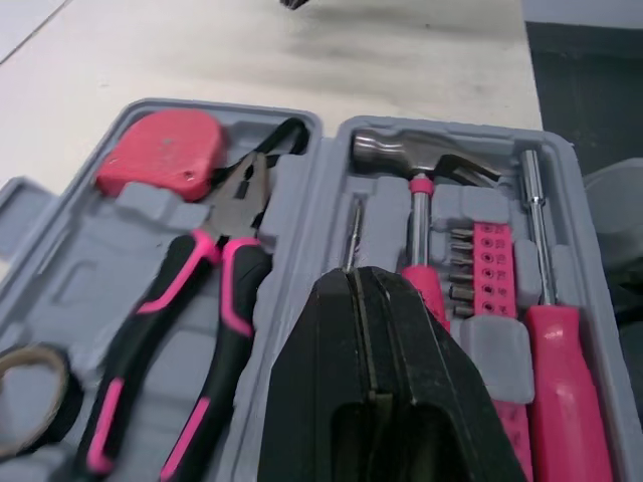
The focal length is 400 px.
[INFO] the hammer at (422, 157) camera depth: 199 millimetres.
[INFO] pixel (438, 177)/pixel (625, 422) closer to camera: Pixel (625, 422).
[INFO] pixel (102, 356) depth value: 151 millimetres.
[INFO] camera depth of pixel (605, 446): 128 millimetres.
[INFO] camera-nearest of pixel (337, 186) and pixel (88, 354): Pixel (88, 354).
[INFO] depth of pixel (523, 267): 164 millimetres.
